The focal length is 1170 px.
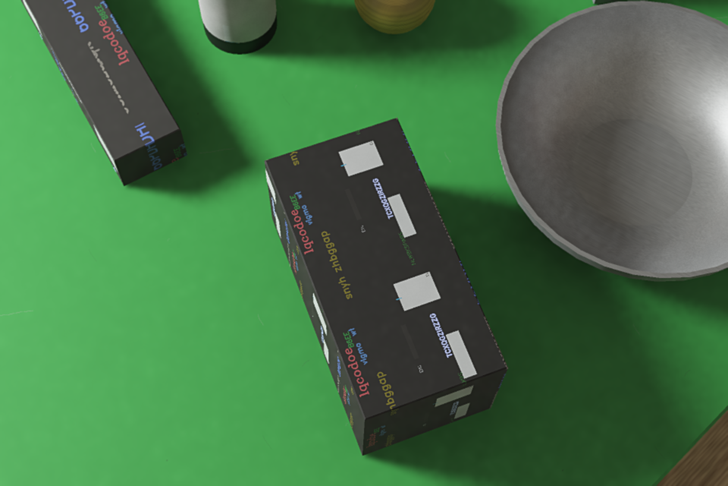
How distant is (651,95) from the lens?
797 millimetres

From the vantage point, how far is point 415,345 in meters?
0.644

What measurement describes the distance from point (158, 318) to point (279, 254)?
3.43 inches

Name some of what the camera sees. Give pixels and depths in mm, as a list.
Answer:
- bowl [623, 138]: 789 mm

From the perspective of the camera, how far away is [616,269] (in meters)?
0.693

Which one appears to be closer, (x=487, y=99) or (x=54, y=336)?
(x=54, y=336)

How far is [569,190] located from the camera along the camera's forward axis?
77.2 cm

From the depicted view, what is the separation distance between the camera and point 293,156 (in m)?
0.690

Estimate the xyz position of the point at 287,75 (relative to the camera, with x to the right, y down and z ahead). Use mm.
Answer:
(-53, -116, 809)

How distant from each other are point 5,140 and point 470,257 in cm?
32.0

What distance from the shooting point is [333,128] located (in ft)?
2.601

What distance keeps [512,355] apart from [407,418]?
102mm

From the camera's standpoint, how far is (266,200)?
0.771 meters

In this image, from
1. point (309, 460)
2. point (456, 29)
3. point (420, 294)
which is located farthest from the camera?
point (456, 29)

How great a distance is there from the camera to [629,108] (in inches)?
31.37

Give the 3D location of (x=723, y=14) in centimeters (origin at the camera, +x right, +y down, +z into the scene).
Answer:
(25.6, -16.3, 83.5)

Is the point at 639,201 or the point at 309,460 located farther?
the point at 639,201

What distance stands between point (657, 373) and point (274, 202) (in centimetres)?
26.0
